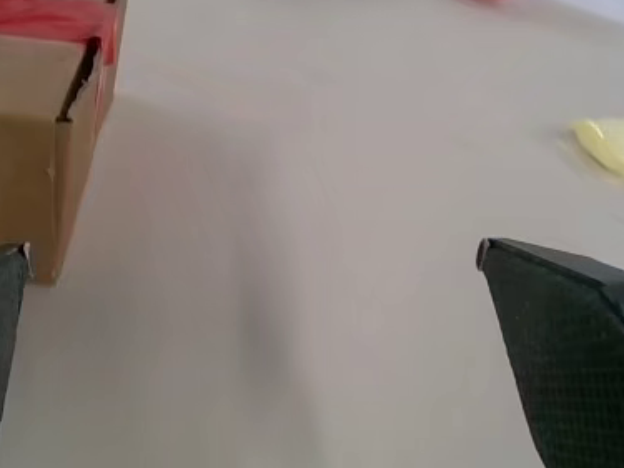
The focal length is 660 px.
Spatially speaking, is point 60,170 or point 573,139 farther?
point 573,139

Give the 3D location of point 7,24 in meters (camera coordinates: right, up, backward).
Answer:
(-0.102, 0.071, -0.207)

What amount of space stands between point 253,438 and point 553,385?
0.104 metres

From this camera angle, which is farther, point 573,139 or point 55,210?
point 573,139

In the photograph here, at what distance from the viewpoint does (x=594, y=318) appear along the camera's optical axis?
78 millimetres

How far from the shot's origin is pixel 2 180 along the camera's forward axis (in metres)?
0.167

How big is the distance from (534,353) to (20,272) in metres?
0.074

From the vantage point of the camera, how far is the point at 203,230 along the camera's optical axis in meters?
0.240

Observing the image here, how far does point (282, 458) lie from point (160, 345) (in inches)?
1.96

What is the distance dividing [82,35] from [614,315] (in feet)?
0.622

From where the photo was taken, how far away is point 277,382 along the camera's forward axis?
0.192m

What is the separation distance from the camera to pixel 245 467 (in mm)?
165

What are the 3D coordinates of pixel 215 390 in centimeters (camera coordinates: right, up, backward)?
(-2.8, -4.4, -18.3)

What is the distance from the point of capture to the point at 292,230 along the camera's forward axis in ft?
0.836

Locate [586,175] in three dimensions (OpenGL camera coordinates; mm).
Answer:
(138, 30, -351)

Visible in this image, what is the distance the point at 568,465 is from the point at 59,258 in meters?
0.156

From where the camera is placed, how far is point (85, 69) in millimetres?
190

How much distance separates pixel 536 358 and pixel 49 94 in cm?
13.9

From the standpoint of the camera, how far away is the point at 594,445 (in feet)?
0.255

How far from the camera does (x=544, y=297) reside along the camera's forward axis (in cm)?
8.9
